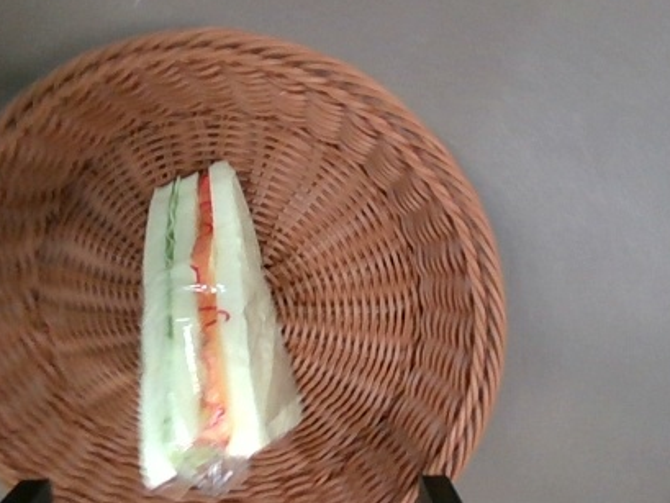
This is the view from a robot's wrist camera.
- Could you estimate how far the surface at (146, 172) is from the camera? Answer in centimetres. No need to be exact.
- Roughly 35 centimetres.
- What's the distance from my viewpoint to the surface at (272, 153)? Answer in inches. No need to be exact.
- Roughly 14 inches.
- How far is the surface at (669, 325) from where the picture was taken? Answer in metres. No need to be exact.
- Roughly 0.37 metres.
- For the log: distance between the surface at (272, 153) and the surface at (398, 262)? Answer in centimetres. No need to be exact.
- Roughly 9 centimetres.
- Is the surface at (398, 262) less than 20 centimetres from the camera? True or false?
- False.
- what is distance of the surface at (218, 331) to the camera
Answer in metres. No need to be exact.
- Roughly 0.30 metres.
